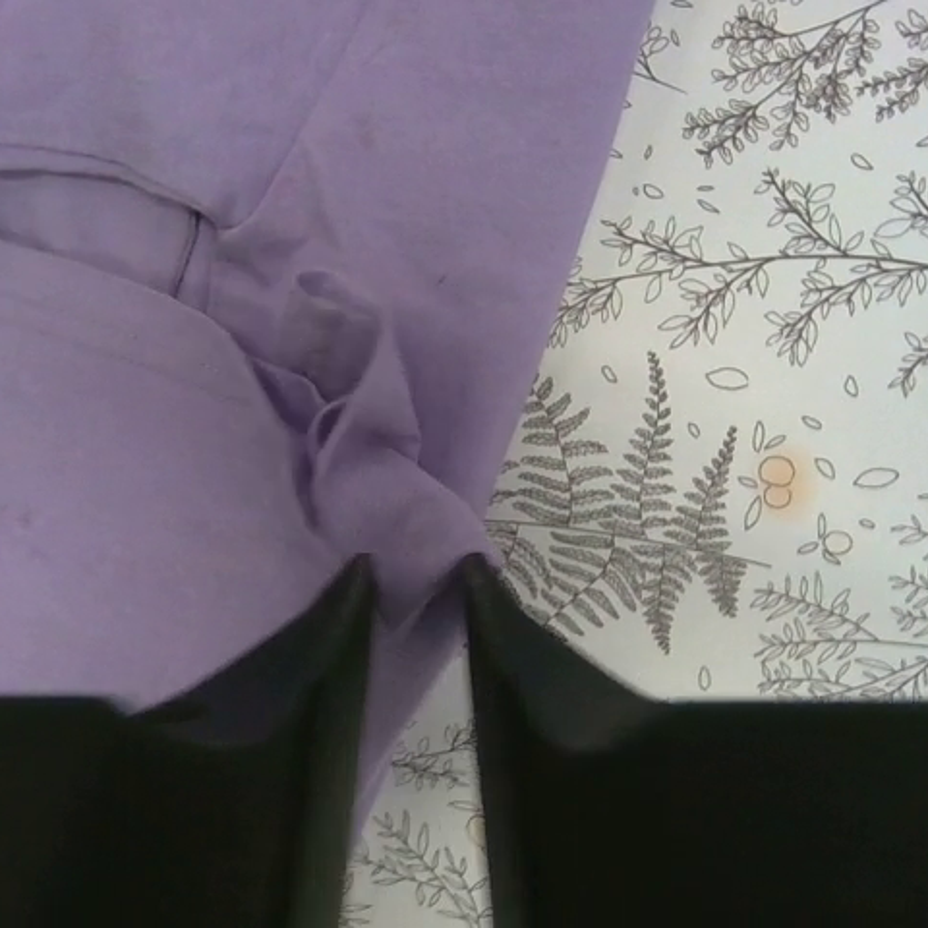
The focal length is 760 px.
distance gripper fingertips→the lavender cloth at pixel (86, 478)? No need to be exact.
About 93 mm.

